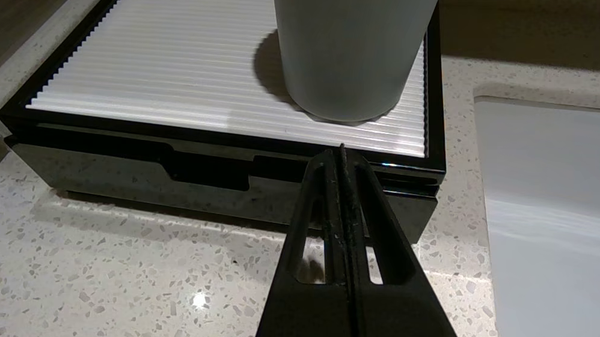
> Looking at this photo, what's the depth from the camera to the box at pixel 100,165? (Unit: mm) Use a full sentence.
From the look of it, the box at pixel 100,165 is 197 mm from the camera.
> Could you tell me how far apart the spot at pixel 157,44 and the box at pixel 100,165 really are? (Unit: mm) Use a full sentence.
The spot at pixel 157,44 and the box at pixel 100,165 are 77 mm apart.
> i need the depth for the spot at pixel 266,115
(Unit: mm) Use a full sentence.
Relative to the camera, the spot at pixel 266,115 sits at a depth of 187 mm.
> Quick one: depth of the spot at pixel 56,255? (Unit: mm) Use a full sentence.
The camera sees the spot at pixel 56,255 at a depth of 216 mm.
